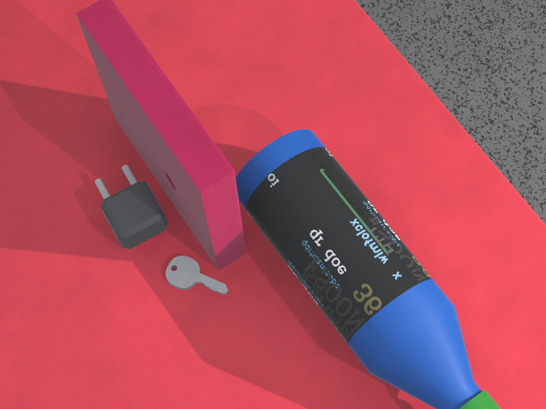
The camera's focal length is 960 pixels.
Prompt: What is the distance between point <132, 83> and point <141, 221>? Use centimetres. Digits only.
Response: 10.8

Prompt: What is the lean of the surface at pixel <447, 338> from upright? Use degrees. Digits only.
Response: 55

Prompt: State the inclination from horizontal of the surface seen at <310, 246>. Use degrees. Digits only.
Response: 38

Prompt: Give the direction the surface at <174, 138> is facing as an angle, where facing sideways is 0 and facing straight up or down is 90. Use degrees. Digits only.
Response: 90

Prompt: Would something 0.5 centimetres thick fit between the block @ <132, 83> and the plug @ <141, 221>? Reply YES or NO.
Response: YES

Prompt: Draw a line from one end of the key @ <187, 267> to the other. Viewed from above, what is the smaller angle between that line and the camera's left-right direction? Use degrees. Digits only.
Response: 25

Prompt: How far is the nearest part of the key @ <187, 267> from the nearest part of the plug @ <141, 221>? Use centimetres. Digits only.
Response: 1.9

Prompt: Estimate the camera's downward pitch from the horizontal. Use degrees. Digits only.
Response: 68

